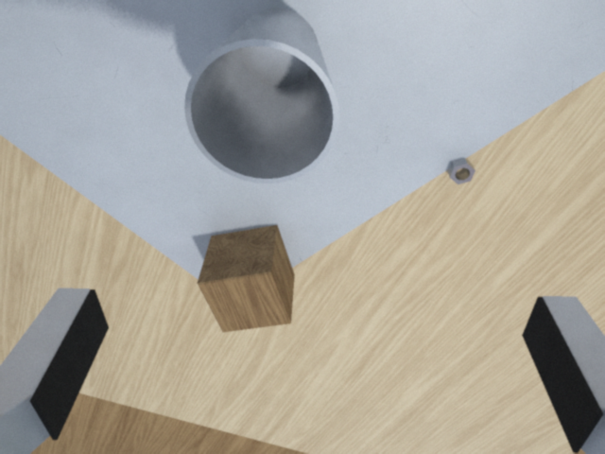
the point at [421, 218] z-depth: 15.3 inches.
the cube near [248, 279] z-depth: 13.9 inches.
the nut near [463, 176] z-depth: 13.9 inches.
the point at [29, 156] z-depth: 14.4 inches.
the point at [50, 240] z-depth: 16.5 inches.
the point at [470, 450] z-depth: 24.2 inches.
